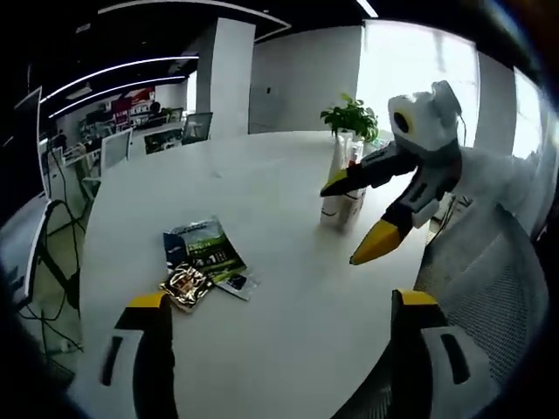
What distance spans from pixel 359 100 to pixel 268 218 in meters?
1.123

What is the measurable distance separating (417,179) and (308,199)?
1.065 feet

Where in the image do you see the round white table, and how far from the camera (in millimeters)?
(287, 340), 174 millimeters

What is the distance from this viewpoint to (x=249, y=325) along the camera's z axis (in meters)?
0.188

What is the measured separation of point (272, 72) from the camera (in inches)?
110.88

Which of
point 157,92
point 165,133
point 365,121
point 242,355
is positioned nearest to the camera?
point 242,355

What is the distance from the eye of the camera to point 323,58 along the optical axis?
2126 millimetres

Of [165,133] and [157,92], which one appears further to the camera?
[157,92]

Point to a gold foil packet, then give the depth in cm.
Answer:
(186, 285), 21.3 cm

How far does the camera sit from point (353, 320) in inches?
7.68

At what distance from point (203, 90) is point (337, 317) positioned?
3283 mm

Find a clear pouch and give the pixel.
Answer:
(341,207)

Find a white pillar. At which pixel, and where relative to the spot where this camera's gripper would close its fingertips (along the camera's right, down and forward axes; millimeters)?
(232, 74), offset (-793, -2201, 2153)

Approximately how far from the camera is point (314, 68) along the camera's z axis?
2.310 meters

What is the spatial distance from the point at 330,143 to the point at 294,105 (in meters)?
2.158

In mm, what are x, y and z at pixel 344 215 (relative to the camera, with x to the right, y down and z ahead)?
(116, 10, 333)

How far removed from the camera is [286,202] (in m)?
0.437

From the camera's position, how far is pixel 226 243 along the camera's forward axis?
0.302 m

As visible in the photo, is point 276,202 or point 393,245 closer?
point 393,245

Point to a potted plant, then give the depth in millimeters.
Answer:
[353, 118], 949 millimeters

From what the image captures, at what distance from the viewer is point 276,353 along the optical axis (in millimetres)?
160

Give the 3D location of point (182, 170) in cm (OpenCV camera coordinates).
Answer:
(-36.1, -14.1, 58.2)
